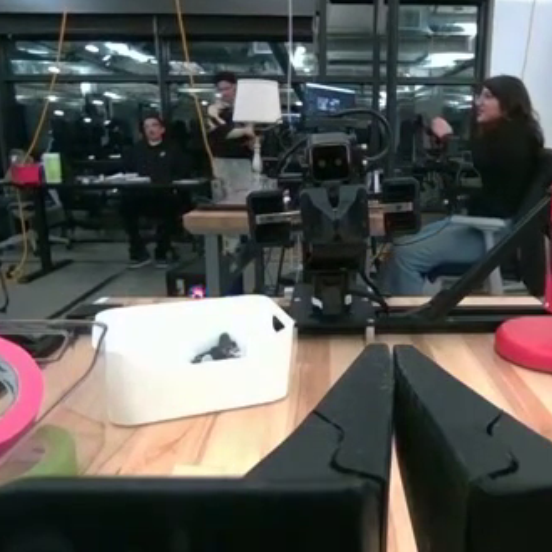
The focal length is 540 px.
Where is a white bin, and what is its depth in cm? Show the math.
Pixel: (163, 387)
Edge pixels: (105, 369), (291, 345)
Size in pixels = sqrt((291 - 105)**2 + (369 - 345)**2) = 188 px
Physical size ~ 17.7 cm
Depth = focal length * physical size / size in pixels = 540 * 17.7 / 188 = 50.8 cm
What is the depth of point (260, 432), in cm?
51.0
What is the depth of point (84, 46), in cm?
436.3
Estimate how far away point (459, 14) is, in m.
4.565
